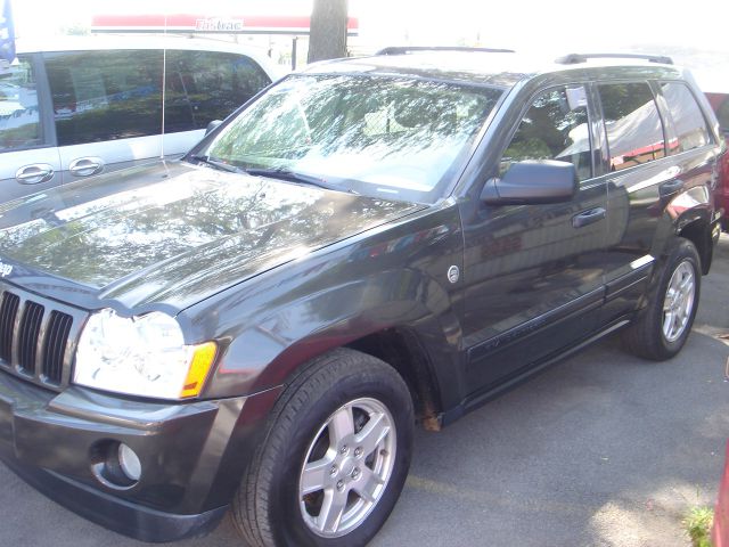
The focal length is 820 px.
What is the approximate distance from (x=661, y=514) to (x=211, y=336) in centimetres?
215

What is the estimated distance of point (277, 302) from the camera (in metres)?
2.62

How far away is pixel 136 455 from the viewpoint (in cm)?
244

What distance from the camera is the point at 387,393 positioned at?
3006mm

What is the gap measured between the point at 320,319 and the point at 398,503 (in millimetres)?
1150

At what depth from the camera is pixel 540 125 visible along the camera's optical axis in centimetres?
378

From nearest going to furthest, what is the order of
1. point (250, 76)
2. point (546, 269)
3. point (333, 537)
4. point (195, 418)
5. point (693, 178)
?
point (195, 418), point (333, 537), point (546, 269), point (693, 178), point (250, 76)

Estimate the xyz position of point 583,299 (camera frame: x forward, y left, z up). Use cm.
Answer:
(401, -107, -13)

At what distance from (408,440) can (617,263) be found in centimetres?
173

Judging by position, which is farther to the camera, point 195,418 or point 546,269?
point 546,269

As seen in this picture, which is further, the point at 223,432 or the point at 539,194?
the point at 539,194

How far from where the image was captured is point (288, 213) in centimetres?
323

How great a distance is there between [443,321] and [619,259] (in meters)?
1.52

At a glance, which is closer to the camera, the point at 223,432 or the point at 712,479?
the point at 223,432

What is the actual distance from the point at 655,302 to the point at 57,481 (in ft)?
11.4

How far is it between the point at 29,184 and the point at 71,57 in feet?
3.17

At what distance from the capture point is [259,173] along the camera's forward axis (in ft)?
12.3

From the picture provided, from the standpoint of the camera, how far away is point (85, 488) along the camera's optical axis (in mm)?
2604

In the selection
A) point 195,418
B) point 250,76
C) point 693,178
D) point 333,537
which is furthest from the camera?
point 250,76

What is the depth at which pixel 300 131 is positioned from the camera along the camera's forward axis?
4.00 metres

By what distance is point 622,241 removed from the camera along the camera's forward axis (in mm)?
4262

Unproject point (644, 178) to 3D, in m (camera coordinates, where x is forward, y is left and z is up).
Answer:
(4.41, -1.50, 0.51)

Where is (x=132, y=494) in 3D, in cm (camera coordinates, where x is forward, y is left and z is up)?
(250, 71, -67)
